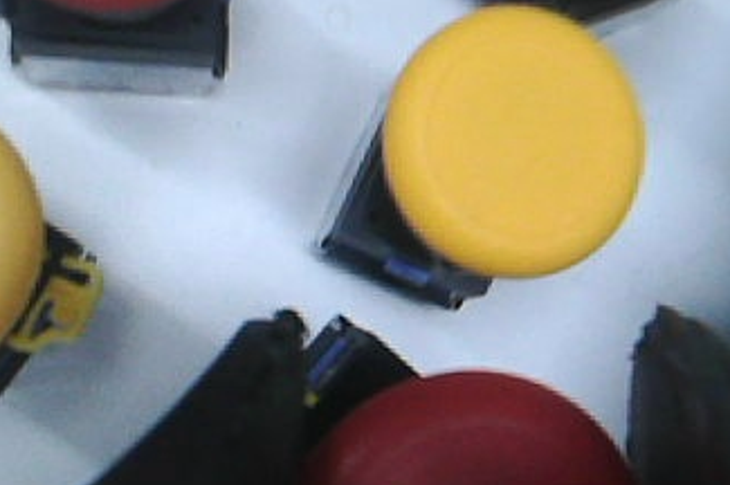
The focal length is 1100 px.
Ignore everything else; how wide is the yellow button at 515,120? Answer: 3.7 centimeters
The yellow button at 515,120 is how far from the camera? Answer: 15.4 centimeters
